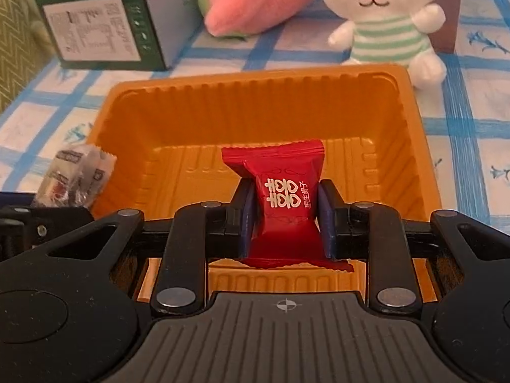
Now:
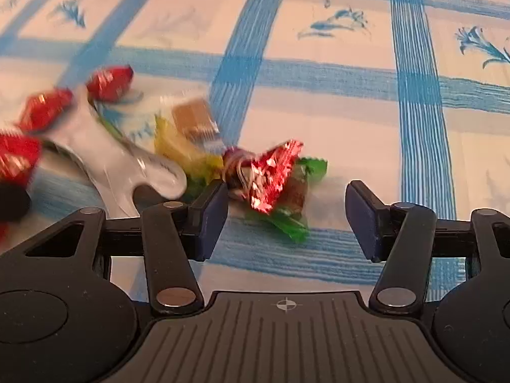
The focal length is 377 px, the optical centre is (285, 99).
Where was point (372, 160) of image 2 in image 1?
out of view
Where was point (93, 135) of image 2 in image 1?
out of view
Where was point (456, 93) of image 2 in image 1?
out of view
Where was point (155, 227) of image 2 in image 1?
on the gripper
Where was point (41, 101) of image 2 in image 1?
out of view
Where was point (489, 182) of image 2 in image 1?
out of view
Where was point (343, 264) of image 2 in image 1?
out of view
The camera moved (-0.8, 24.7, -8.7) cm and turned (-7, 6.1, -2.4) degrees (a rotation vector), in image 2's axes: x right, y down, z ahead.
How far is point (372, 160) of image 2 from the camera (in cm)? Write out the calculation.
Match in image 1: out of view, so can't triangulate
Estimated depth ≈ 19.2 cm
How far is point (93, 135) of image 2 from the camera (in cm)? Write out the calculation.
Match in image 1: out of view, so can't triangulate
Estimated depth ≈ 17.7 cm
